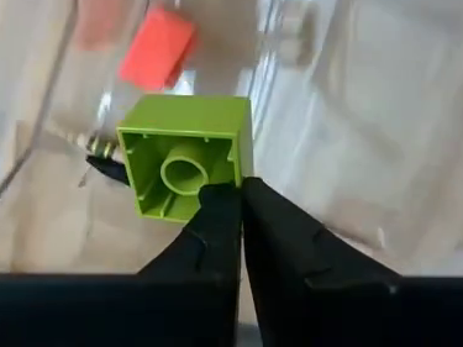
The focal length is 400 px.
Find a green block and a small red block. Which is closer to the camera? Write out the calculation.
Green block: pixel (185, 141), depth ~ 10.7 cm
Small red block: pixel (163, 42), depth ~ 18.8 cm
Compare the depths: 10.7 < 18.8
Answer: green block
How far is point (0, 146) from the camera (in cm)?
21.7
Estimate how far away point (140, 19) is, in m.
0.192
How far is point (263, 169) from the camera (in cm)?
22.1
